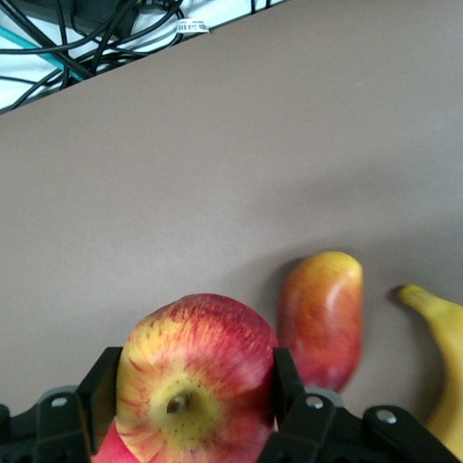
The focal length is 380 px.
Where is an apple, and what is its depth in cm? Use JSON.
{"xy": [194, 376], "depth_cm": 13.1}
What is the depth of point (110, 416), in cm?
14.2
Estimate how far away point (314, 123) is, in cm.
31.8
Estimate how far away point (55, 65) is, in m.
0.34
